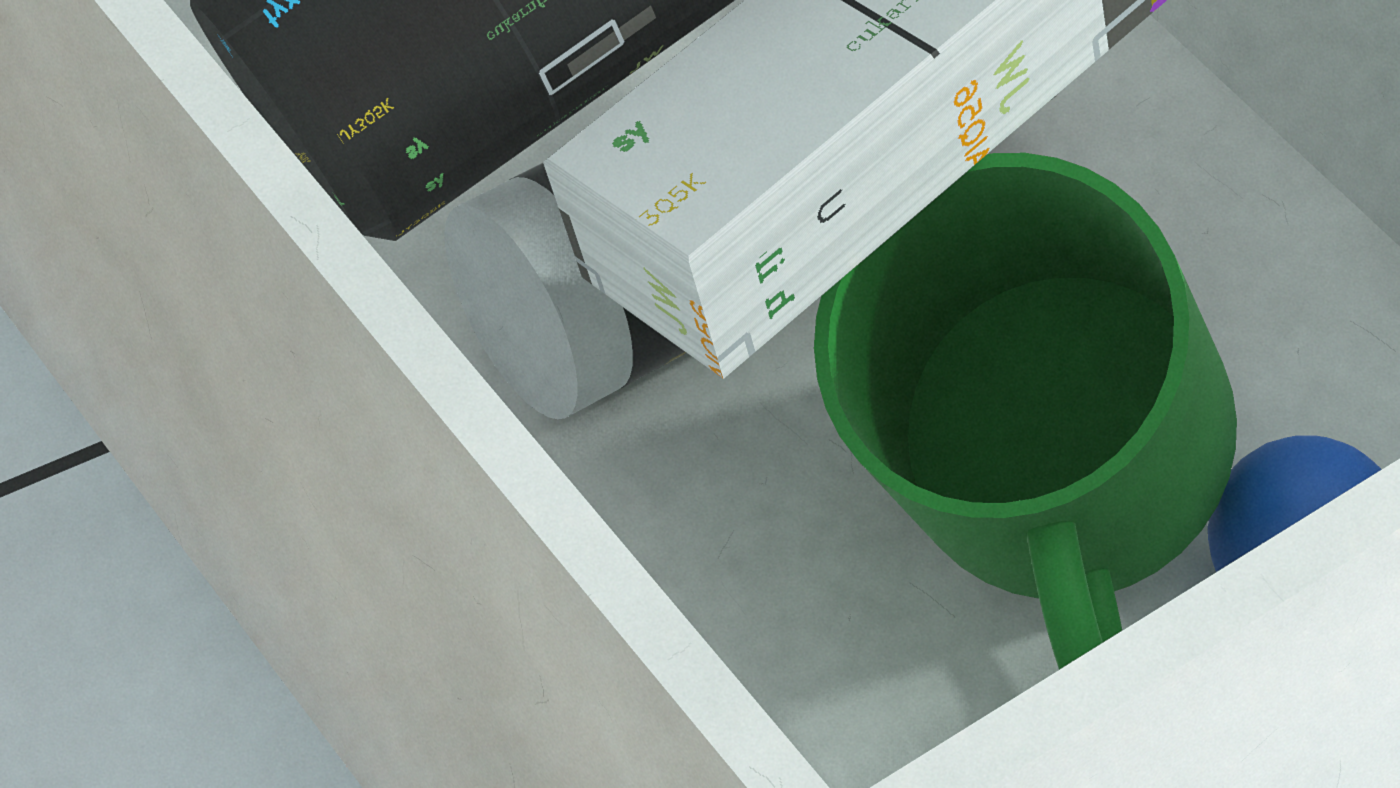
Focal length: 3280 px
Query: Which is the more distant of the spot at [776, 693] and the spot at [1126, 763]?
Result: spot at [776, 693]
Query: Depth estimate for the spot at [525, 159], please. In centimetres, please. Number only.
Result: 80.5
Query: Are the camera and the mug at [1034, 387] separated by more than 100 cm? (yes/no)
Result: no
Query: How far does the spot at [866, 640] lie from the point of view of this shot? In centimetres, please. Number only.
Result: 72.4
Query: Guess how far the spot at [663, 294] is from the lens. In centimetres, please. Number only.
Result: 63.5
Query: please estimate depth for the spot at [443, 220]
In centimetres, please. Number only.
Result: 79.2
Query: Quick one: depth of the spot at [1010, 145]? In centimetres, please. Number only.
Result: 81.6
